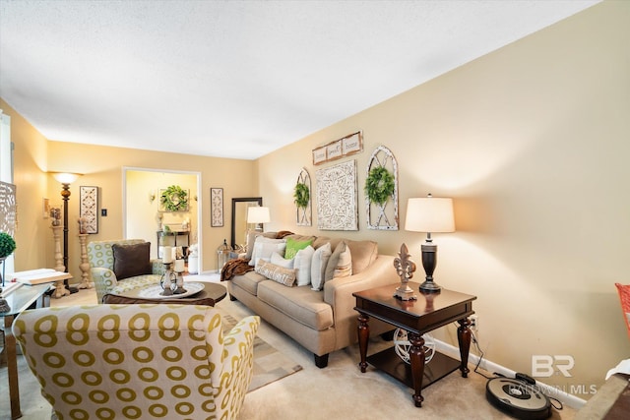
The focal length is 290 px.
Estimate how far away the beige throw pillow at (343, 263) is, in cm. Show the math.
Endpoints: (344, 243), (344, 277)
Actual size ≈ 30.5 cm
Size in pixels = 277 − 243 = 34 px
Distance = focal length × actual size / size in pixels = 290 × 30.5 / 34 = 260.1 cm
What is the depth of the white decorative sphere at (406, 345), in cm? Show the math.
Endpoints: (393, 346), (435, 346)
Actual size ≈ 35.2 cm
Size in pixels = 435 − 393 = 42 px
Distance = focal length × actual size / size in pixels = 290 × 35.2 / 42 = 243.0 cm
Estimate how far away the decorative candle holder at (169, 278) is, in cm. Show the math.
Endpoints: (169, 262), (168, 296)
Actual size ≈ 30.0 cm
Size in pixels = √((169 − 168)² + (296 − 262)²) = 34 px
Distance = focal length × actual size / size in pixels = 290 × 30.0 / 34 = 255.9 cm
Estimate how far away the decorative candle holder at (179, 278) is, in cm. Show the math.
Endpoints: (180, 258), (180, 294)
Actual size ≈ 31.5 cm
Size in pixels = 294 − 258 = 36 px
Distance = focal length × actual size / size in pixels = 290 × 31.5 / 36 = 253.8 cm
